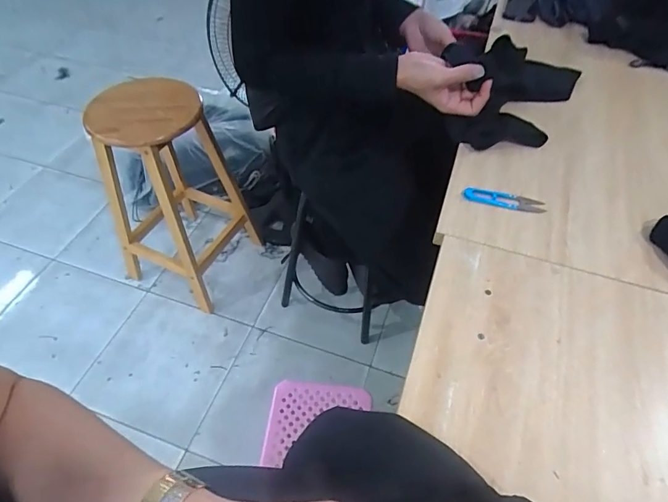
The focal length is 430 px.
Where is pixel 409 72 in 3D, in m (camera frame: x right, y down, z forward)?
(0.118, -0.278, 0.671)

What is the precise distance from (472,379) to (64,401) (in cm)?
38.9

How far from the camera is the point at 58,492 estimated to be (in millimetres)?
277

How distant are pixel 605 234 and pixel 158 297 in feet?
4.21

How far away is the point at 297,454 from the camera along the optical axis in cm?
44.4

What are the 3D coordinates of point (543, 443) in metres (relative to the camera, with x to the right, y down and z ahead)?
(0.213, 0.195, 0.437)

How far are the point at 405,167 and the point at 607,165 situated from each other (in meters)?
0.34

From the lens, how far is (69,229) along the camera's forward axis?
155.6 cm

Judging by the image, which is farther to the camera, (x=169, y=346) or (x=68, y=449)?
(x=169, y=346)

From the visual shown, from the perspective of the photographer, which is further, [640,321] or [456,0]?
[456,0]

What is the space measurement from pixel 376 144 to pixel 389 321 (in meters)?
0.72

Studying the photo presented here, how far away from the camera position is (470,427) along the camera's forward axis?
444mm

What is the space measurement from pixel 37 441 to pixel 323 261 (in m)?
0.98

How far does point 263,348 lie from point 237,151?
810 mm

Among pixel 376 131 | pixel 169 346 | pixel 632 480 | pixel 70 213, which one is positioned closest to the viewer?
pixel 632 480

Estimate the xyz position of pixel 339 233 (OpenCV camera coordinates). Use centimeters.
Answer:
(1.3, -4.3, 105.2)

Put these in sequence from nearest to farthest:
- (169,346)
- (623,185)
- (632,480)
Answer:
(632,480)
(623,185)
(169,346)

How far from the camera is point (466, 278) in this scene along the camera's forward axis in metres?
0.56

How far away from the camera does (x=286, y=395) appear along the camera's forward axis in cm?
99.4

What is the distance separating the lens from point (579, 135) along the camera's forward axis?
0.73 m

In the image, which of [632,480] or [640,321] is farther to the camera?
[640,321]

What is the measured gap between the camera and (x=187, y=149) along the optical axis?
1.46 metres

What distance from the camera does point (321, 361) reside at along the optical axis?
1.32 meters
